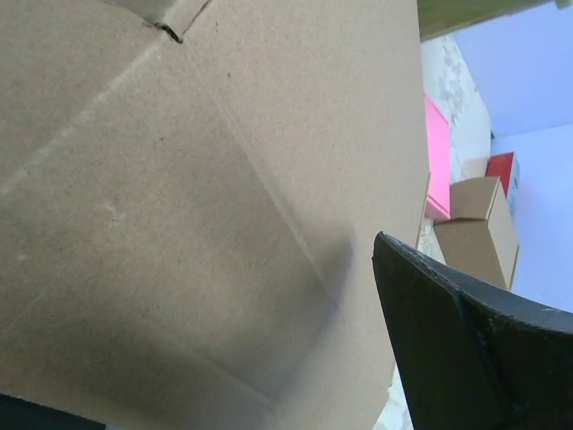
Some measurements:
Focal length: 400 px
From the gripper, is the box at (478, 240) toward the right or left edge of the image?
[1] right
[2] left
Answer: 1
Which way does the pink block at (438, 129) have to go in the picture to reach the box at (478, 240)? Up or down?
[1] down
[2] up
Answer: 1
Holding the gripper in place, would the pink block at (438, 129) need a rightward shift to come in line with it?
[1] No
[2] Yes
Answer: 1
